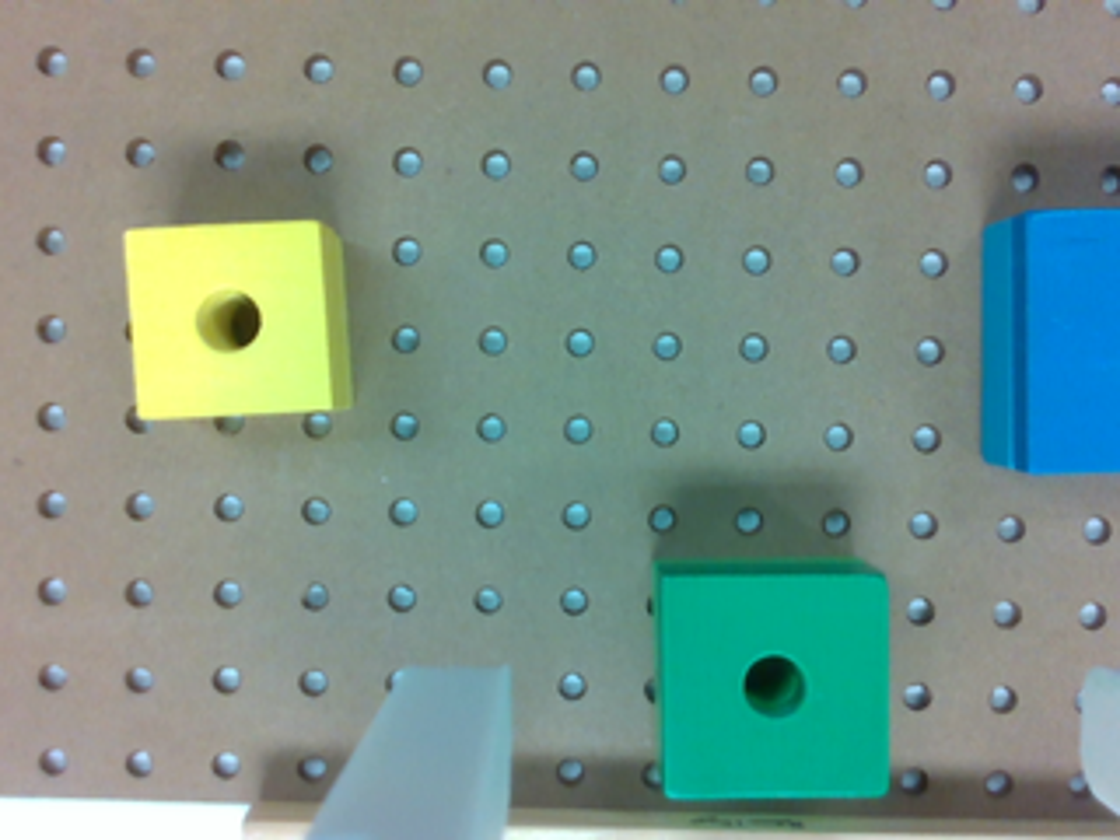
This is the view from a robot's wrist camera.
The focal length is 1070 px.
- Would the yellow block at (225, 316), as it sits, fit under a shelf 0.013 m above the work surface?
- No.
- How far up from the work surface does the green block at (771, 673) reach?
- 0.031 m.
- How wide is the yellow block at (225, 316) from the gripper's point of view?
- 0.052 m.
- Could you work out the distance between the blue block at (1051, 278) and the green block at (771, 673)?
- 0.127 m.
